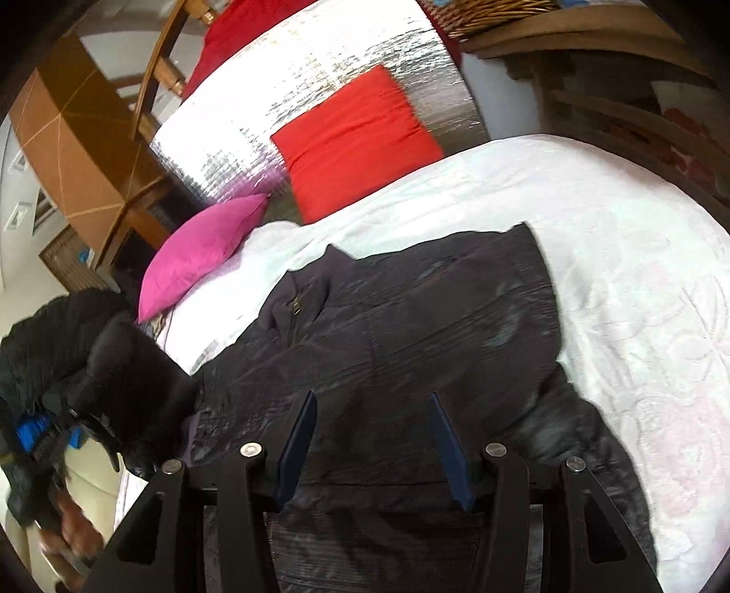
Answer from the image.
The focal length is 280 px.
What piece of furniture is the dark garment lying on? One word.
Bed
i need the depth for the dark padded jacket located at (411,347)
Roughly 207mm from the viewpoint.
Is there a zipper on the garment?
Yes, a zipper is visible near its collar.
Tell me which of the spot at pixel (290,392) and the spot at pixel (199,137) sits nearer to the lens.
The nearer one is the spot at pixel (290,392).
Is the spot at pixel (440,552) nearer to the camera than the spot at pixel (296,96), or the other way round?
The spot at pixel (440,552).
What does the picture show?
A dark jacket is spread on a white-covered bed in front of two gripper fingers, with red and pink cushions and a shiny silver panel behind it.
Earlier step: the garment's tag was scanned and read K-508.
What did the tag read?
It read K-508.
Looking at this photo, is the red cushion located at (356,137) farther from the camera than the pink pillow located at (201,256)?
yep
